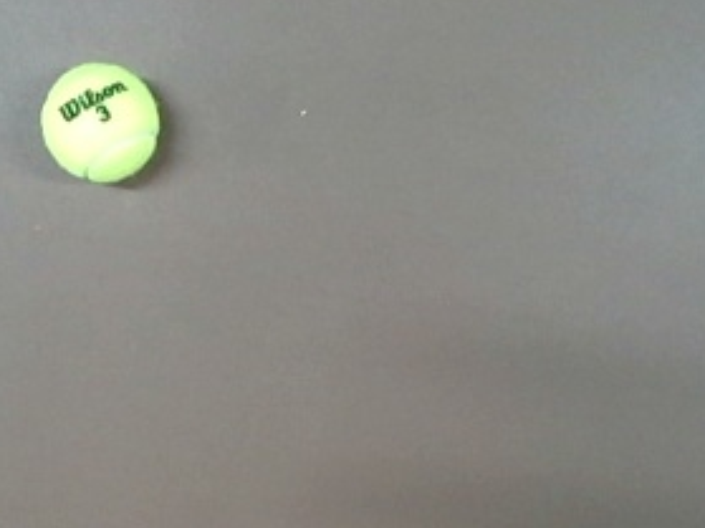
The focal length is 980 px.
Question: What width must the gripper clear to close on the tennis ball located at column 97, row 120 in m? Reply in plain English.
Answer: I'd put it at 0.067 meters.

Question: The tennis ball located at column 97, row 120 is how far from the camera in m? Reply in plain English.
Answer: Roughly 0.554 meters from the viewpoint.

